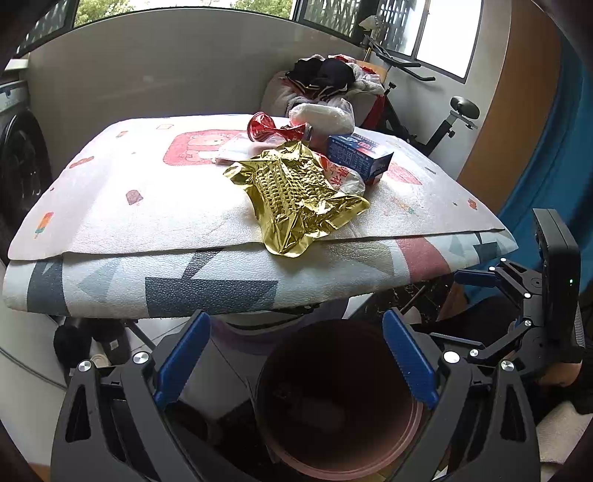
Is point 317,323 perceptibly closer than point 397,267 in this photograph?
No

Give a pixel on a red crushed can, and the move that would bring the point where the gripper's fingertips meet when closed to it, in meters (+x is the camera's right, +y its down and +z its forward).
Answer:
(267, 128), offset (-0.042, -0.214, 0.181)

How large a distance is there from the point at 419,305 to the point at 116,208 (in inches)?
38.01

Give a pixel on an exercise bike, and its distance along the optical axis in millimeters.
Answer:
(439, 135), 1091 millimeters

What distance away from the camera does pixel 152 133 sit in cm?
39.0

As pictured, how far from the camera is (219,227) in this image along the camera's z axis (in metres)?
0.224

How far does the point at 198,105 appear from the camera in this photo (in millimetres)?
988

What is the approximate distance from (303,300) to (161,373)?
147mm

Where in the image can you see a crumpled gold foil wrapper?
(296, 192)

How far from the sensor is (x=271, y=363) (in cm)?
28.2

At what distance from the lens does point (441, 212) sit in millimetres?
346

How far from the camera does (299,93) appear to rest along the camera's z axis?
42.01 inches

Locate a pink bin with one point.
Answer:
(333, 457)

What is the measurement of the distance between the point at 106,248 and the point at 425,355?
268mm

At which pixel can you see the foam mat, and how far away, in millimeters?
[130,207], 220 millimeters

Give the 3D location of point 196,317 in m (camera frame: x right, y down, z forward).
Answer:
(-0.047, 0.034, 0.099)

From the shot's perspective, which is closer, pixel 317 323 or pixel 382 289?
pixel 382 289

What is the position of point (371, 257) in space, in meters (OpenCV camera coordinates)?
(0.083, 0.012, 0.238)

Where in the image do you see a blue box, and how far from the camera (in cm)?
(359, 155), 29.8 cm

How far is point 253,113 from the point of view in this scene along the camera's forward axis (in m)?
1.245

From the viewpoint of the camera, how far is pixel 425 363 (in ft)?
0.221

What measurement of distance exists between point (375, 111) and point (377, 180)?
106.4 cm

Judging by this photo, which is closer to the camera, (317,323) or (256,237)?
(256,237)
